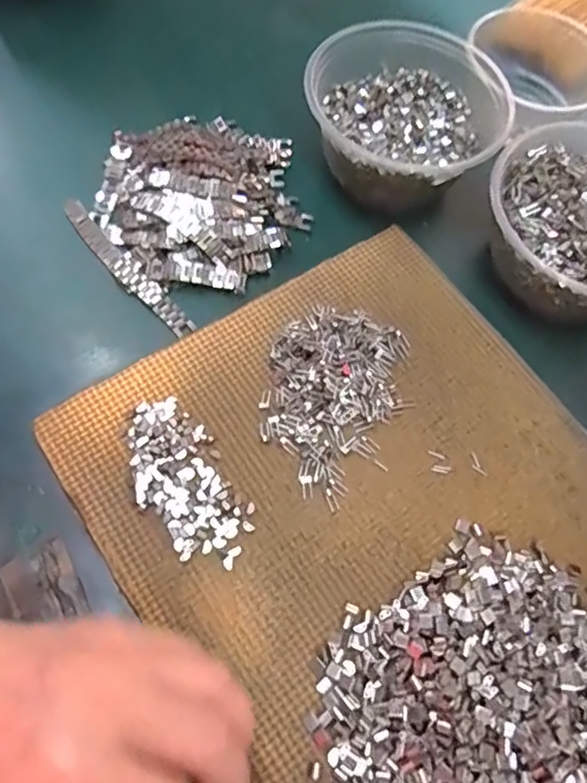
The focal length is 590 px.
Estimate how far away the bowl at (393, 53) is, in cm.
41.1
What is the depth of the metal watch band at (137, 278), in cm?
38.0
